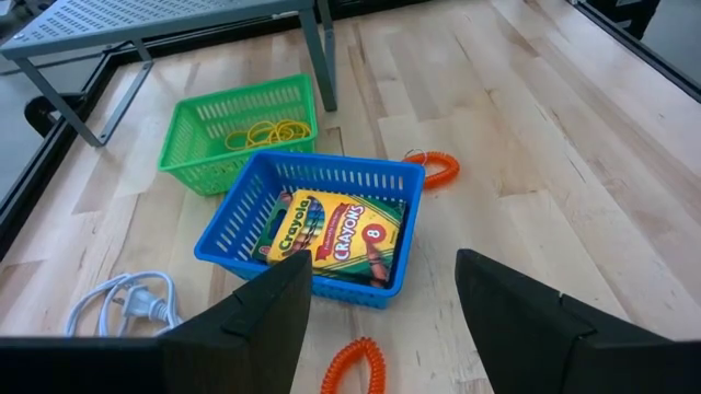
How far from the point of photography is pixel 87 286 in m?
0.320

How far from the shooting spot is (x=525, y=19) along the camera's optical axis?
1.670 feet

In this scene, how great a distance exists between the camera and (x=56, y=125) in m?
0.467

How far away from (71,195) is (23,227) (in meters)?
0.054

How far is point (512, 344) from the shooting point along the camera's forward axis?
76mm

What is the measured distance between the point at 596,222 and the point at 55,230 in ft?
1.715

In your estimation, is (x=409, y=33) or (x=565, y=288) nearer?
(x=565, y=288)

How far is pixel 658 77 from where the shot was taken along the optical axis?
1.283 feet

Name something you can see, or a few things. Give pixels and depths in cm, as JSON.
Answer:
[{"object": "yellow-green crayon box", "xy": [335, 231], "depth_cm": 27.6}]

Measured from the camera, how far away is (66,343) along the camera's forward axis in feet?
0.113

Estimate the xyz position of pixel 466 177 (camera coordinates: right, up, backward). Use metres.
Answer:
(0.107, 0.022, -0.337)

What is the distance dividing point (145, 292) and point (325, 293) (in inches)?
5.82

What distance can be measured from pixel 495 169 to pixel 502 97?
0.114 m

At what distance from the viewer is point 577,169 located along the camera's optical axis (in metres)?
0.325

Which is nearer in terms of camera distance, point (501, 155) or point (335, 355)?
point (335, 355)

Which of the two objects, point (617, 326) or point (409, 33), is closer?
point (617, 326)

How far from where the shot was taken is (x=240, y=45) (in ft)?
1.920

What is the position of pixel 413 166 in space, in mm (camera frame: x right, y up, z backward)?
(47, 26, -277)
